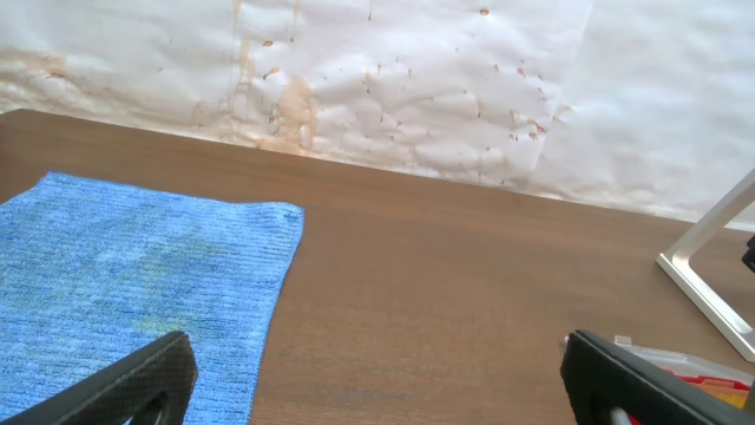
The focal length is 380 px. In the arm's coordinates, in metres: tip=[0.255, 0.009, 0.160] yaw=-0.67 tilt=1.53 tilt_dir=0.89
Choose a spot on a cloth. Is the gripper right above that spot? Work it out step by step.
Cloth: pixel (135, 263)
Going straight down, the gripper lands: below the picture
Error right in the picture ≈ -0.196 m
Error up in the picture ≈ 0.192 m
Picture right, in the arm's axes = (cos(yaw), sin(yaw)) = (cos(-0.67), sin(-0.67)) = (0.784, -0.621)
Picture up, in the arm's axes = (-sin(yaw), cos(yaw)) = (0.621, 0.784)
Move = error right × picture right + error up × picture up = -0.196 × (0.784, -0.621) + 0.192 × (0.621, 0.784) = (-0.034, 0.272) m
Goal = tip + move = (0.255, 0.009) + (-0.034, 0.272) = (0.221, 0.281) m
Distance to move = √((-0.034)² + 0.272²) = 0.274 m
Lined up (within 0.02 m)? 0.274 ≥ 0.02, so no
